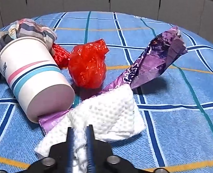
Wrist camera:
**Question:** Distance of the blue checked cloth at <194, 128> from the lens in centimeters? Tell me briefly.
**Answer:** Maybe 14.7 centimetres.

**Question:** Depth of pixel <195, 31> from the viewer in centimeters? Tell me briefly.
**Answer:** 123.1 centimetres.

**Question:** As seen in the photo, which lies farther from the camera: pixel <32, 2> or the tipped striped paper cup at <33, 80>? Tell me briefly.
**Answer:** Pixel <32, 2>, I'd say.

**Question:** Of pixel <45, 170> and the purple foil wrapper at <156, 57>, which sits deeper in the scene? Tell me briefly.
**Answer:** The purple foil wrapper at <156, 57> is further away.

**Question:** Pixel <198, 150> or pixel <167, 71>, which one's closer? Tell me briefly.
**Answer:** Pixel <198, 150> is closest.

**Question:** Compare the depth of pixel <116, 160> and pixel <160, 112>; which is closer to the camera? Tell me briefly.
**Answer:** Pixel <116, 160> is in front.

